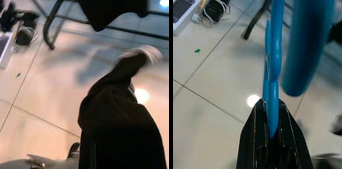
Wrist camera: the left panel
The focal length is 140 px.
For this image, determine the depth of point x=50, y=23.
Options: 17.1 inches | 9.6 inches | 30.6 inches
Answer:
30.6 inches
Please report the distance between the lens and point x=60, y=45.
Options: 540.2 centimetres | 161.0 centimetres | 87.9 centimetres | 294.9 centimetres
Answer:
87.9 centimetres
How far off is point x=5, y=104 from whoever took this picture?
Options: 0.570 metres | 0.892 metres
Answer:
0.892 metres
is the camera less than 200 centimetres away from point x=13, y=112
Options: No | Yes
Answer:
Yes
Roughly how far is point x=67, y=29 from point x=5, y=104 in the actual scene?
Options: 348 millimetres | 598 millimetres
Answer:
598 millimetres
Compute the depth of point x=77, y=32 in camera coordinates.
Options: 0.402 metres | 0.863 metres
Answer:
0.863 metres
